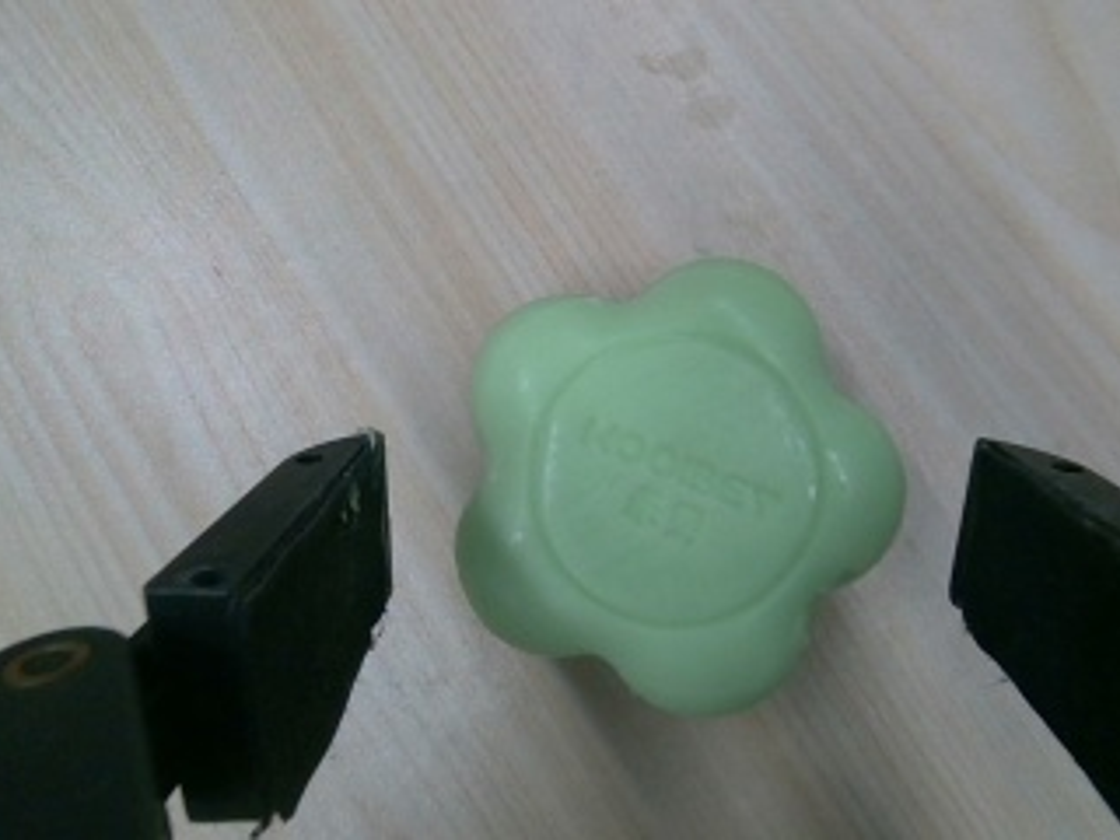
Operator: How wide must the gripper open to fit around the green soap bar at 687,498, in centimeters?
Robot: Just about 5.9 cm.
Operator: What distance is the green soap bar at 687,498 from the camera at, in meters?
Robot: 0.099 m or so.
